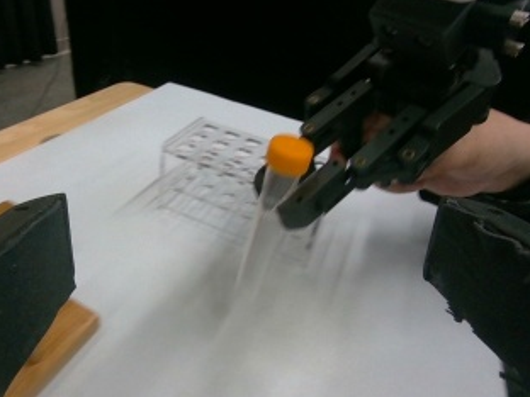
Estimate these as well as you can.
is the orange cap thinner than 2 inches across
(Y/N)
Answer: Y
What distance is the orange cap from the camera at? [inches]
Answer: 6.7
